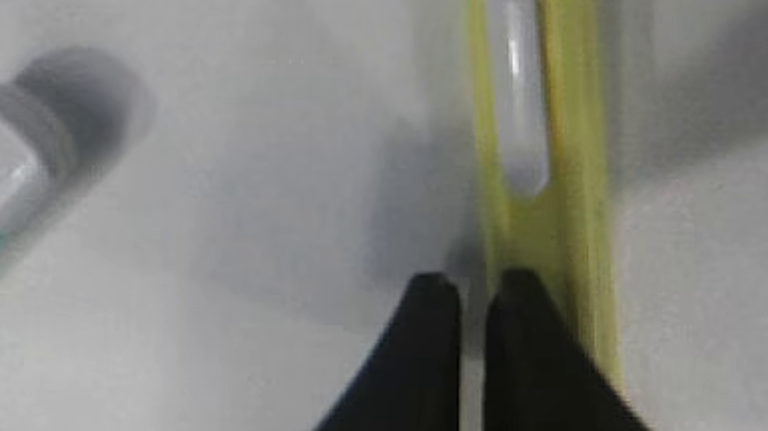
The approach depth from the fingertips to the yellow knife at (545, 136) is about 0.8 cm.
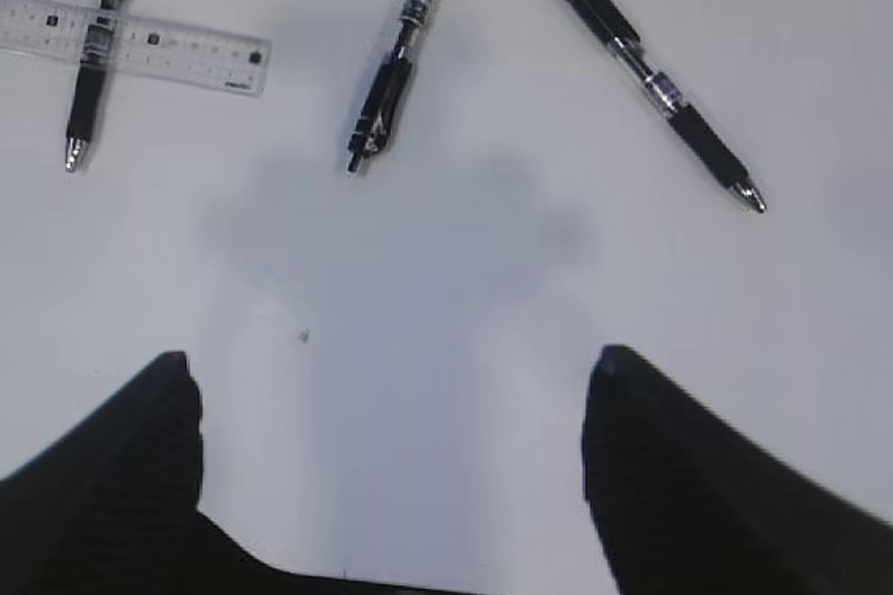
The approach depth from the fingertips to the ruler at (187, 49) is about 27.6 cm.
